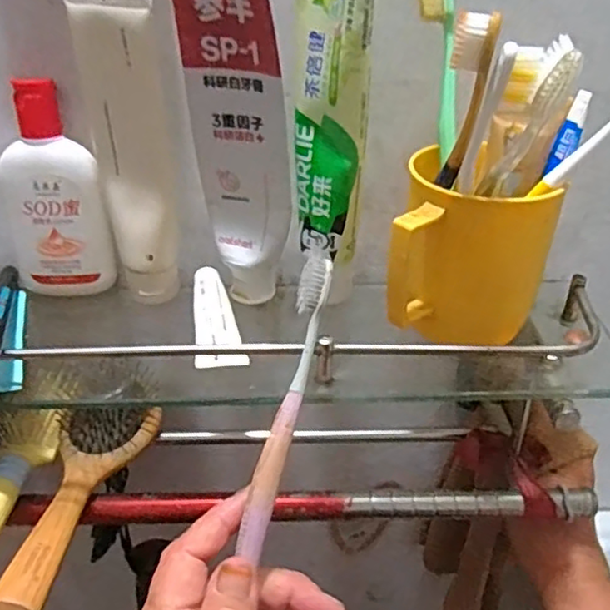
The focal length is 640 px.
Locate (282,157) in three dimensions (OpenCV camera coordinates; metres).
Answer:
(-0.013, -0.081, 0.365)

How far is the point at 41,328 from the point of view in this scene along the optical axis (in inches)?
16.59

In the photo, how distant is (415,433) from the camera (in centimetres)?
44.2

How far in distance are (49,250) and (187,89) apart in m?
0.133

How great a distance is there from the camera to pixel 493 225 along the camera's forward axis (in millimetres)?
317

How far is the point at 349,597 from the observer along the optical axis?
631 millimetres

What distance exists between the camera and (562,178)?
0.316 m

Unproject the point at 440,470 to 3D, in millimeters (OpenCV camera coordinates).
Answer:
(114, 142, 532)

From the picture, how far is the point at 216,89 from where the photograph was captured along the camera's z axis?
35.2cm

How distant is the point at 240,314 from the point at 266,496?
165 mm

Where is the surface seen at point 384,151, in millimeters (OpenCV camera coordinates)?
(49, -93, 404)

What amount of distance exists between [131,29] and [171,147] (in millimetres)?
62

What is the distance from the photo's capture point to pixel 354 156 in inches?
14.19

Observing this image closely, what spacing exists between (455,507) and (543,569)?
0.080 meters

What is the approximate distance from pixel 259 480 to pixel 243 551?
1.34 inches

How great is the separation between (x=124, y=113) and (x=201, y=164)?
2.00 inches

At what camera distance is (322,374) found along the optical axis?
341 millimetres

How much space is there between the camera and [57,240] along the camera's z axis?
395 mm
